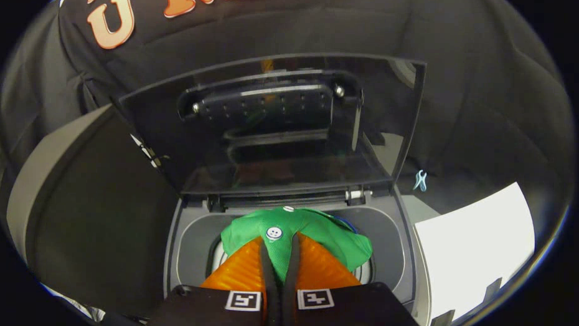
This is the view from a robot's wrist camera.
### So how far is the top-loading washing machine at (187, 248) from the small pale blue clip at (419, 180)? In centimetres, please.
119.4 centimeters

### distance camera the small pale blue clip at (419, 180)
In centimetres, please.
100.6 centimeters

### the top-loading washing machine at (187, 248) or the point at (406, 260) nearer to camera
The point at (406, 260)

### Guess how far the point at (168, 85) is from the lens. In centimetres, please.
19.0 centimeters

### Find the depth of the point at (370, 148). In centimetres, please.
26.7 centimeters

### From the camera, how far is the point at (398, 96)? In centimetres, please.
20.8 centimeters

